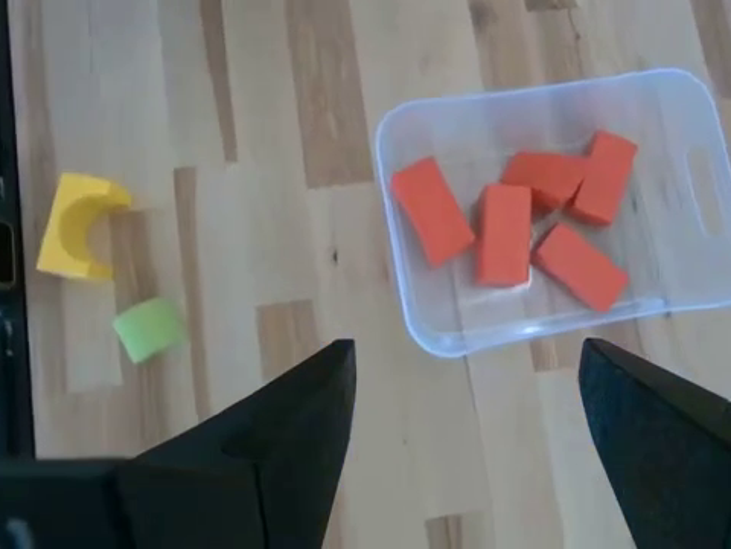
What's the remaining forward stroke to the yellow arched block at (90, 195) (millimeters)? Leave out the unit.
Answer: 199
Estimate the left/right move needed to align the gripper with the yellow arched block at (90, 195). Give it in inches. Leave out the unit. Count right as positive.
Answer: -8.4
